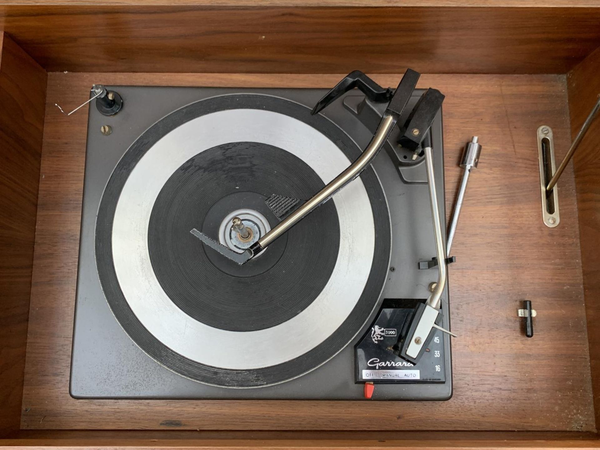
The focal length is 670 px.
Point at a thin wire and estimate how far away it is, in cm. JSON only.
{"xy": [79, 105], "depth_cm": 70.0}
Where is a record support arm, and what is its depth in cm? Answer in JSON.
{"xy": [346, 173], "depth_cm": 60.4}
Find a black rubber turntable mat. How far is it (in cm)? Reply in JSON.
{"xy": [263, 279], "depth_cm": 63.8}
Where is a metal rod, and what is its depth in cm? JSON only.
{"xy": [436, 233], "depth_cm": 61.8}
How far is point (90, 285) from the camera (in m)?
0.647
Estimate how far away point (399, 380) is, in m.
0.633
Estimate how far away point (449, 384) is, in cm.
63.5
